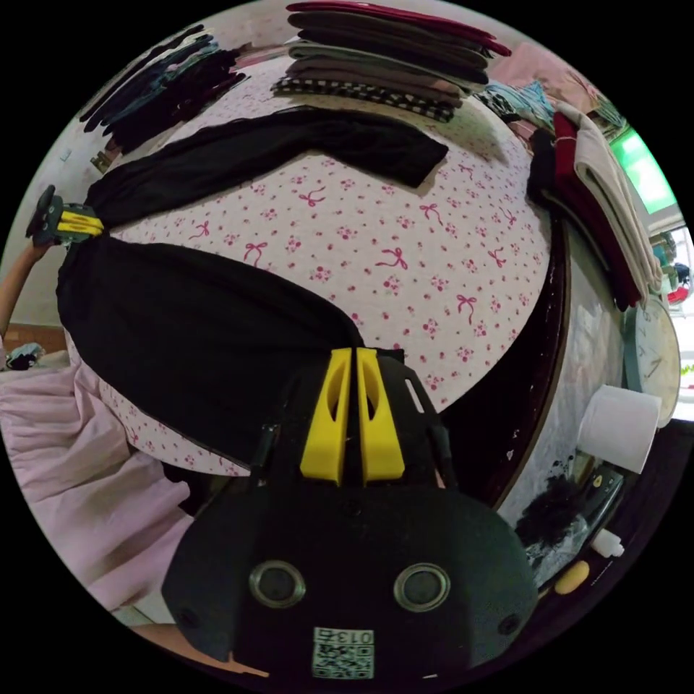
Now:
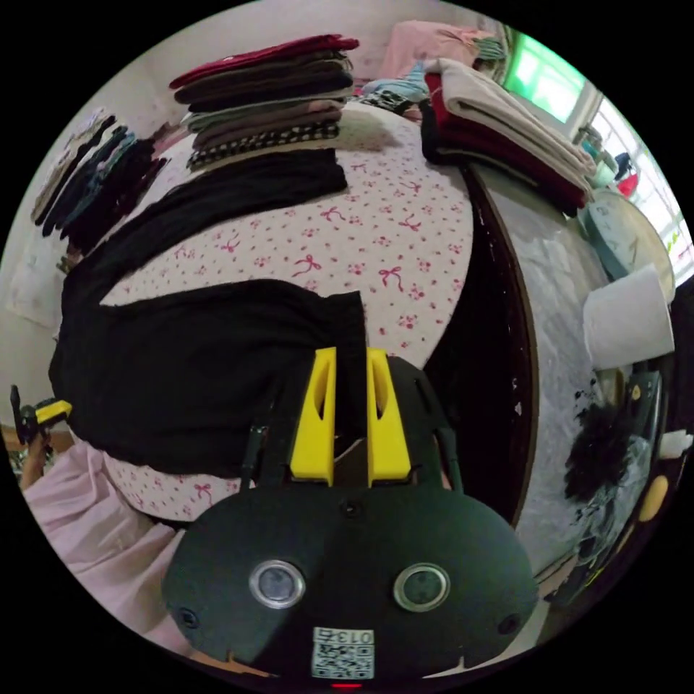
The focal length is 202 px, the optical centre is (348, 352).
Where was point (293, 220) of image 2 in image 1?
[389, 200]
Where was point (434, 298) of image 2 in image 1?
[492, 341]
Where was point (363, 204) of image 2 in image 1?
[462, 214]
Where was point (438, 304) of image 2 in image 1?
[492, 347]
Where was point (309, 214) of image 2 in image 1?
[407, 200]
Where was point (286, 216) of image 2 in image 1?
[383, 191]
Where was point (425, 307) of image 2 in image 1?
[482, 346]
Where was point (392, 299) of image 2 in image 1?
[459, 328]
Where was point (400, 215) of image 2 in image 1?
[491, 244]
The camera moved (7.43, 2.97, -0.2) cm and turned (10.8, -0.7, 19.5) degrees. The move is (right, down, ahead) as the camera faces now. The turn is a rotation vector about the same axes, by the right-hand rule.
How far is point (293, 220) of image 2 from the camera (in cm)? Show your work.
Same point in image 1: (389, 200)
Lens distortion: too large to triangulate
Estimated depth ≈ 25.0 cm
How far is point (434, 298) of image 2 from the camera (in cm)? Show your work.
Same point in image 1: (492, 341)
Lens distortion: too large to triangulate
Estimated depth ≈ 22.4 cm
